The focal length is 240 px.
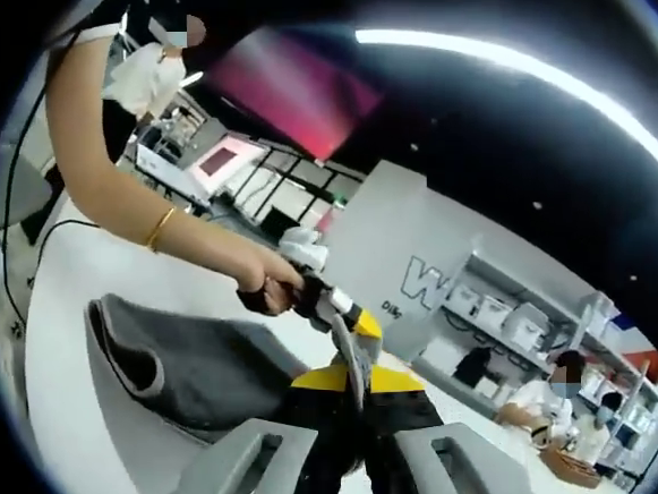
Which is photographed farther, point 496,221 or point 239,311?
point 496,221

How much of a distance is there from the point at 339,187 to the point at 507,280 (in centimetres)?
309.4

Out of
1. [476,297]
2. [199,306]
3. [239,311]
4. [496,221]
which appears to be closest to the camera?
[199,306]

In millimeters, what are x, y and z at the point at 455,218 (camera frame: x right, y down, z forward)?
(1658, -390, 2789)

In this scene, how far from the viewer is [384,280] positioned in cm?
283.1

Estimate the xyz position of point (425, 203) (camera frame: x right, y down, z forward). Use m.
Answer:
(1.306, -0.604, 3.018)

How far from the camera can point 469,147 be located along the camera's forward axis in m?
2.15

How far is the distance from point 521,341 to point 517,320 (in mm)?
213

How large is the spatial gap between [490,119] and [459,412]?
2.39 metres

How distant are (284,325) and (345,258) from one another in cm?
262.8

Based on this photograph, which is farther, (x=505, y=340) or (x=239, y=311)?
(x=505, y=340)

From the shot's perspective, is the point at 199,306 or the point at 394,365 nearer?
the point at 199,306

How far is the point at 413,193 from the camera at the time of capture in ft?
10.26

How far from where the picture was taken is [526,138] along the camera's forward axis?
1503 millimetres

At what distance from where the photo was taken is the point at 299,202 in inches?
169.64

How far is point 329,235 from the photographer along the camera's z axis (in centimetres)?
336.6

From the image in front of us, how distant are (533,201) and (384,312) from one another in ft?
7.51

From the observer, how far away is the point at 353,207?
338.0 centimetres

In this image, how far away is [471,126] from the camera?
1894 millimetres

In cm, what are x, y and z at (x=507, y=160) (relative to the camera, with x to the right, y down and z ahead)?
(189.0, -95.6, 188.6)

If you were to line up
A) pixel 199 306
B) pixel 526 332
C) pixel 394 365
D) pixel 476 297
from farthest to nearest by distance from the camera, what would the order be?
pixel 476 297 > pixel 526 332 > pixel 394 365 > pixel 199 306

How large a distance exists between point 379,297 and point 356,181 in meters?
2.18

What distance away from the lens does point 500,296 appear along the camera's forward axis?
2148mm
